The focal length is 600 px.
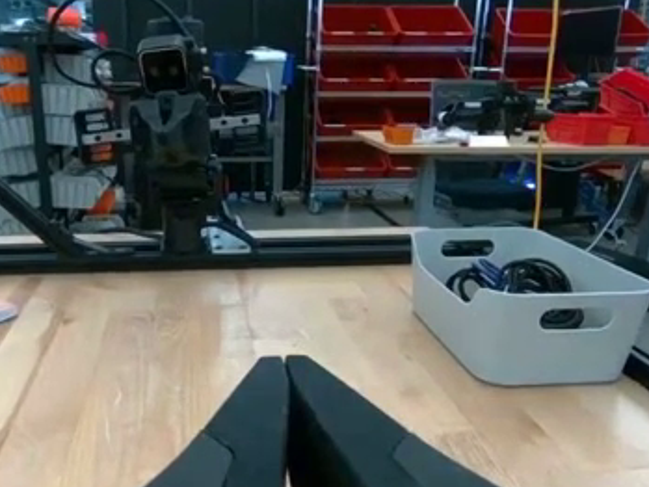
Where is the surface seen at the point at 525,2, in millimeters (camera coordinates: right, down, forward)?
(1405, -1720, 4698)

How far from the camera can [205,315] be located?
588 millimetres

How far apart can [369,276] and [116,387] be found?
0.361 m

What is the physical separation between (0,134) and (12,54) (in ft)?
1.084

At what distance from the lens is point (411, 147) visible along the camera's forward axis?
2.508 m

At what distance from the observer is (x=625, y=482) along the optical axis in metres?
0.389

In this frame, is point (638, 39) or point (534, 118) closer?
point (534, 118)

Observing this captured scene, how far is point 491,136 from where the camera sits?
2.768 m

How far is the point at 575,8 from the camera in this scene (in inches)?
188.33

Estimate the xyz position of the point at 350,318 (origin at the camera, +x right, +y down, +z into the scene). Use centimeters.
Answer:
(2.3, 7.5, 60.1)

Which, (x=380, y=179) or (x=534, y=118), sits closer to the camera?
(x=534, y=118)

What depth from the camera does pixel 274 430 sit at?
0.241ft

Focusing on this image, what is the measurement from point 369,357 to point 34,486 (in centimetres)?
29.0

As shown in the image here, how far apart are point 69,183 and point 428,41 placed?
2.672m

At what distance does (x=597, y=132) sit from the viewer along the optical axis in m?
2.706

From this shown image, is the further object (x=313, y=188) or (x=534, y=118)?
(x=313, y=188)

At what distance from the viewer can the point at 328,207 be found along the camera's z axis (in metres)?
4.543

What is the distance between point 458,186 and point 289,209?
1541mm

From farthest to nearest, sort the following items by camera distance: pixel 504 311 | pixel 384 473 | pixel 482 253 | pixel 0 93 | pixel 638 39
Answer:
1. pixel 638 39
2. pixel 0 93
3. pixel 482 253
4. pixel 504 311
5. pixel 384 473

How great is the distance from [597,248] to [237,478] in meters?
3.342

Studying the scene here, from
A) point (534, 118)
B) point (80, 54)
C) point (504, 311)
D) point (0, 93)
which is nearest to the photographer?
point (504, 311)

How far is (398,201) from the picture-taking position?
4778 mm

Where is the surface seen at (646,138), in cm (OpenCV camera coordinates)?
(128.3, -42.0, 271.0)
